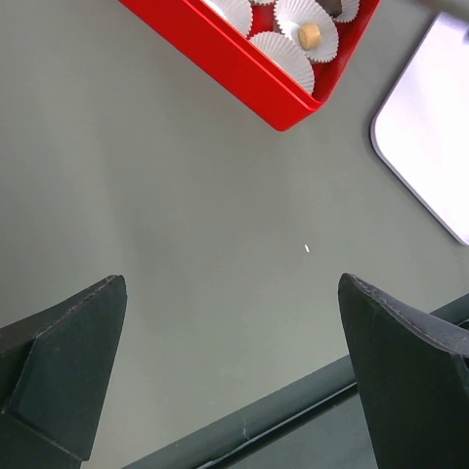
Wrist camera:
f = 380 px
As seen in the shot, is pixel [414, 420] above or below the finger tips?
Below.
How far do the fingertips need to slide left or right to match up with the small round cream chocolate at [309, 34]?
Right 7.9 cm.
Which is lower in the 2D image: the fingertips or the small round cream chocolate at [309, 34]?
The fingertips.
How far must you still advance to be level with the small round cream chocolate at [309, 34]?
33.1 cm.
